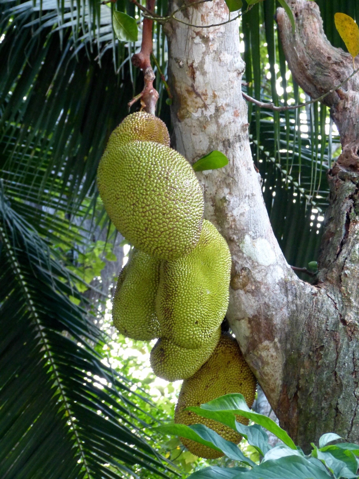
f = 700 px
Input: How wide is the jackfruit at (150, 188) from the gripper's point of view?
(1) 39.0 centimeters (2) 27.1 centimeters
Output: (2) 27.1 centimeters
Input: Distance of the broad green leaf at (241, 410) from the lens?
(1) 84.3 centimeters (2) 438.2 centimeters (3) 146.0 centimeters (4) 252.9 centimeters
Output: (3) 146.0 centimeters
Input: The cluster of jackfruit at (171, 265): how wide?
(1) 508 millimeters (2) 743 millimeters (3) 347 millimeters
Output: (3) 347 millimeters
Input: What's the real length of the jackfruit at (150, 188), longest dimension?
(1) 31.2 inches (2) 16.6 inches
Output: (2) 16.6 inches
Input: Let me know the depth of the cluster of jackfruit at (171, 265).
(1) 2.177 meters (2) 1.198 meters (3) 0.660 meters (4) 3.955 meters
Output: (1) 2.177 meters
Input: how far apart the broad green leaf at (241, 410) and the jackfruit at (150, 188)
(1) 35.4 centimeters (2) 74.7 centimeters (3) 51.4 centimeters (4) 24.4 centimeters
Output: (2) 74.7 centimeters
